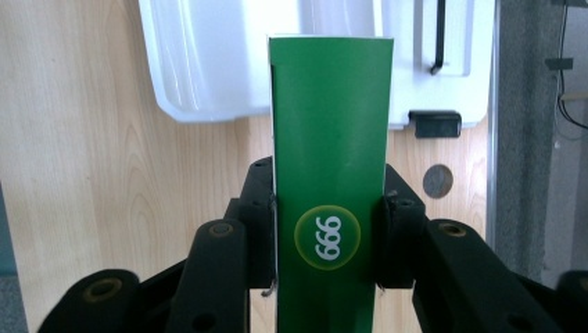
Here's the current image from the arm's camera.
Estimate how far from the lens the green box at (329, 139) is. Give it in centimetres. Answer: 7.8 centimetres
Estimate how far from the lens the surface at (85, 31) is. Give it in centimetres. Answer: 30.4 centimetres
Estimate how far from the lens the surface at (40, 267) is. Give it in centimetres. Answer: 31.8 centimetres
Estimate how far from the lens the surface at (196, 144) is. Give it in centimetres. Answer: 34.0 centimetres
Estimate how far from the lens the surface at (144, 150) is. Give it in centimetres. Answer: 32.9 centimetres
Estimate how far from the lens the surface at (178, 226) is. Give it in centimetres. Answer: 34.6 centimetres
